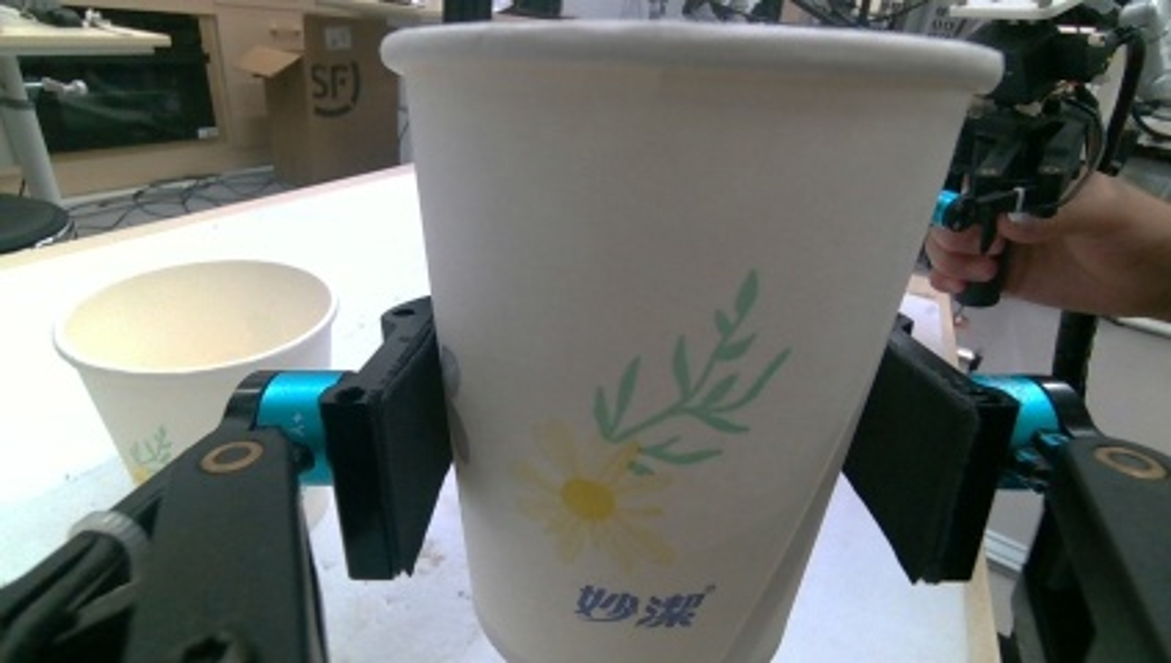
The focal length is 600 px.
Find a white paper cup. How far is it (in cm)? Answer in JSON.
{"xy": [197, 324], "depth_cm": 20.3}
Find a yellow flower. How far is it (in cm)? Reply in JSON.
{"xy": [584, 495], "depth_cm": 7.2}
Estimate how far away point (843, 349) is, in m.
0.066
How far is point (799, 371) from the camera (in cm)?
6.4
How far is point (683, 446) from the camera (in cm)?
6.6
